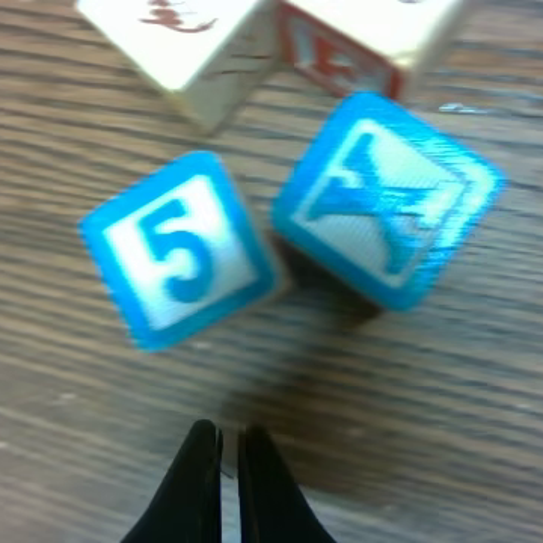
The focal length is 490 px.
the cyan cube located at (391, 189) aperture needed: 3.1 cm
